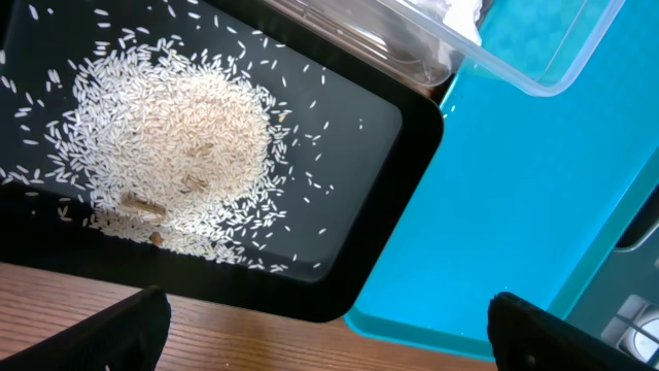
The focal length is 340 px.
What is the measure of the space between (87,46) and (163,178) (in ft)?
0.289

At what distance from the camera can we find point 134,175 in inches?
8.76

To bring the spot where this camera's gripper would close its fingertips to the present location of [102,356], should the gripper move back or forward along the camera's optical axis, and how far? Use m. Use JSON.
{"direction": "back", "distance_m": 0.027}

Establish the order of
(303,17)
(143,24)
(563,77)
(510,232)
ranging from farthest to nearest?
1. (510,232)
2. (303,17)
3. (143,24)
4. (563,77)

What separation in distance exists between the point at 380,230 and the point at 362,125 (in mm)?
84

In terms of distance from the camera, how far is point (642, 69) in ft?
1.068

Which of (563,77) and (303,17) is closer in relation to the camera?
(563,77)

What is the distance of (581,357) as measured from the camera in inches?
2.44

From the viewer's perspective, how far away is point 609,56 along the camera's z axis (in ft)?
1.010

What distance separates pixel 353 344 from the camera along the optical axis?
0.341 metres

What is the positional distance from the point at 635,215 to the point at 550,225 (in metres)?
0.112

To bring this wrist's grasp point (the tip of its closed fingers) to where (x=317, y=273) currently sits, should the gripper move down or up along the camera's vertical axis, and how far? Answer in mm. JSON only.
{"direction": "down", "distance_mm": 43}

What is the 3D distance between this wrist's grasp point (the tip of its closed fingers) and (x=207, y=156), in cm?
16.9

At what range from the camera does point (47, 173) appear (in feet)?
0.685

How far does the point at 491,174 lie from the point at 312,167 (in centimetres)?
17.4

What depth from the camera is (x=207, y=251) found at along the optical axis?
10.11 inches

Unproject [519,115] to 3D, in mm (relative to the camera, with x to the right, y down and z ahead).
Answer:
(171, -64, 301)

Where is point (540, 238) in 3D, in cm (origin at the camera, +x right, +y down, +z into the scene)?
(22.9, 5.7, 36.3)

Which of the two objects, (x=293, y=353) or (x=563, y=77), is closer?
(x=563, y=77)

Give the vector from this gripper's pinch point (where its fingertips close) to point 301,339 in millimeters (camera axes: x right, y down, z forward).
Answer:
(-27, 112, 223)

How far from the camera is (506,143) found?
0.306 metres

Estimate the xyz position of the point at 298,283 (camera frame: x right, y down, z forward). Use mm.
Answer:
(-28, 84, 288)

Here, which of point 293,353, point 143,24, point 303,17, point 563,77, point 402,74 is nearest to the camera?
point 563,77

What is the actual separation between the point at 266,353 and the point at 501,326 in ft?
0.900

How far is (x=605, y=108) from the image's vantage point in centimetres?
32.9

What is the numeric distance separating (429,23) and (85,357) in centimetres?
15.6

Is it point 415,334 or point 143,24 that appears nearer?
point 143,24
